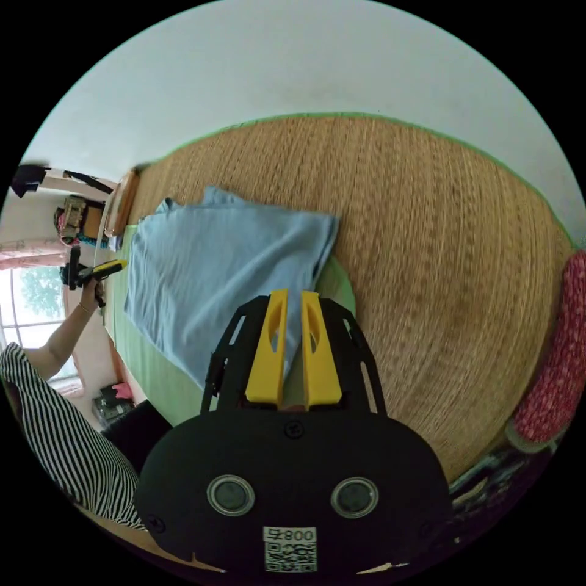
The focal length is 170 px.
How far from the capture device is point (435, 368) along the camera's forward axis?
17.1 cm

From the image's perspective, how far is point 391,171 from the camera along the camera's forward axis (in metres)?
0.174

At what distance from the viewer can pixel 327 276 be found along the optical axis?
215 mm

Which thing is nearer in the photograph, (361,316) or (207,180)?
(361,316)

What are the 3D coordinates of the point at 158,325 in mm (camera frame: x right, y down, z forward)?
(-342, 67, 347)

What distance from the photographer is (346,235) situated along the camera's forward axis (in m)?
0.206

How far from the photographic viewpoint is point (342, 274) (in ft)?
0.684

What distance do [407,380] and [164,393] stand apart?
645mm

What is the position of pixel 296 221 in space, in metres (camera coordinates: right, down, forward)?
(0.001, -0.105, 0.223)

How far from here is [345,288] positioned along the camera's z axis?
20.8 centimetres

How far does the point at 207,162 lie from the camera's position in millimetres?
286

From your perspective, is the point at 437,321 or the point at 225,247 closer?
the point at 437,321

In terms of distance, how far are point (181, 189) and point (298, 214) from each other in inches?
13.54

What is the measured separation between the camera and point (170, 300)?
0.315 meters

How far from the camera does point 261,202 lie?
0.247 meters

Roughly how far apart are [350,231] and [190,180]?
0.395 metres

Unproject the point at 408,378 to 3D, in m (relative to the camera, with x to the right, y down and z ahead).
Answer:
(0.150, 0.105, 0.185)

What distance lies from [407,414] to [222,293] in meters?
0.342

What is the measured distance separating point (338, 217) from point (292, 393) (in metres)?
0.262

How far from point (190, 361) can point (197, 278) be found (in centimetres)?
15.4

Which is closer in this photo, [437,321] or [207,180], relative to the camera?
[437,321]
